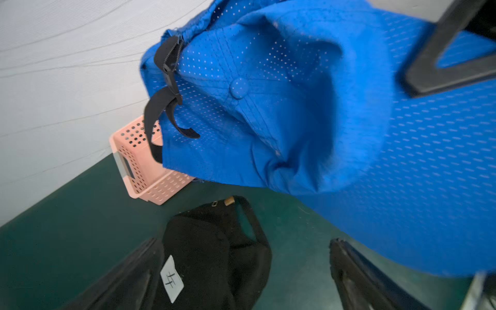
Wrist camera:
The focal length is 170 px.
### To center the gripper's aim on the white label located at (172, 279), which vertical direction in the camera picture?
down

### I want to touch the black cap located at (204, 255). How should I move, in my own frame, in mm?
left: 63; down: 170; forward: 109

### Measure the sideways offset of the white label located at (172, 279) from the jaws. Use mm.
left: 113

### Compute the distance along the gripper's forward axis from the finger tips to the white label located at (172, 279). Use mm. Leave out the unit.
93

